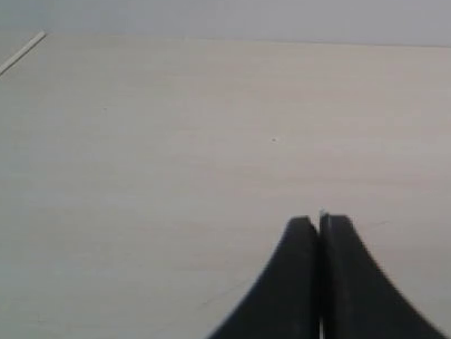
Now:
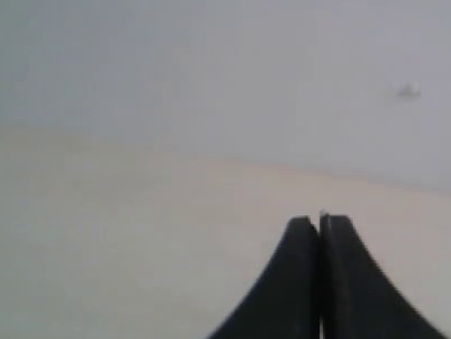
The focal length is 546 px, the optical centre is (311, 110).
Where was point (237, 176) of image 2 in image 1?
[291, 59]
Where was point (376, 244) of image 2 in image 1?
[440, 112]
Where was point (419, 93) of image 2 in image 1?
out of view
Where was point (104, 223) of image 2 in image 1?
[166, 114]
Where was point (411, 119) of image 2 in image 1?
out of view
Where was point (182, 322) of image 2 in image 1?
[252, 198]
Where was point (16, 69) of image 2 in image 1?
out of view
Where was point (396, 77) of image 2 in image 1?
out of view
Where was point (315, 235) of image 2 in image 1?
on the gripper
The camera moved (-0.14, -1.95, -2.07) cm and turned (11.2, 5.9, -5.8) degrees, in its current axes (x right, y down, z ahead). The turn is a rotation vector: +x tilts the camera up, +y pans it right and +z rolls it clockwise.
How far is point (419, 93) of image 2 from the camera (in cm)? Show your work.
Same point in image 1: out of view, so can't triangulate
Depth by eye ≈ 68.6 cm
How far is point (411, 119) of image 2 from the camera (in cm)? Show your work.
Same point in image 1: out of view, so can't triangulate
Depth by eye ≈ 70.1 cm
